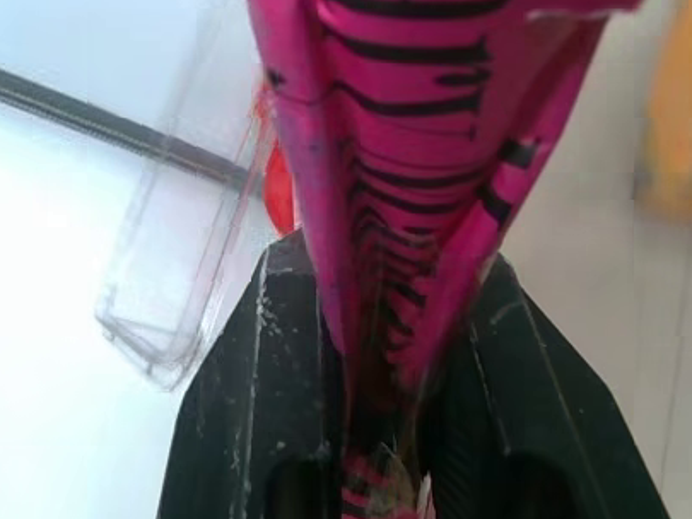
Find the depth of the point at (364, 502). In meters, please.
0.076
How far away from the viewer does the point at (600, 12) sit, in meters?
0.049
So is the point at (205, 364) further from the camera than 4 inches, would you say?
No.
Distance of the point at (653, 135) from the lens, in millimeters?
322
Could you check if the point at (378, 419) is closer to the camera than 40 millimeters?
No.
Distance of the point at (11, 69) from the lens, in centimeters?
56.0
